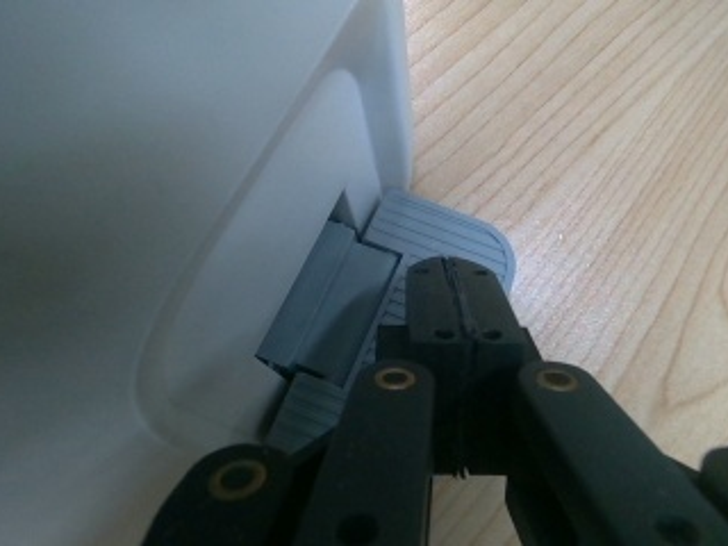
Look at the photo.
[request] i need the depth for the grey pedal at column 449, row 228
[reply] 11.3 centimetres, roughly.
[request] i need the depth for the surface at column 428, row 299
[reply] 8.9 centimetres, roughly.
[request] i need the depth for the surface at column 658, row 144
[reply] 13.8 centimetres, roughly.
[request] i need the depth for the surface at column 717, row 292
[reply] 11.7 centimetres, roughly.
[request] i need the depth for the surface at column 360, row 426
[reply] 6.1 centimetres, roughly.
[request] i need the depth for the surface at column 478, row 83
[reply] 15.8 centimetres, roughly.
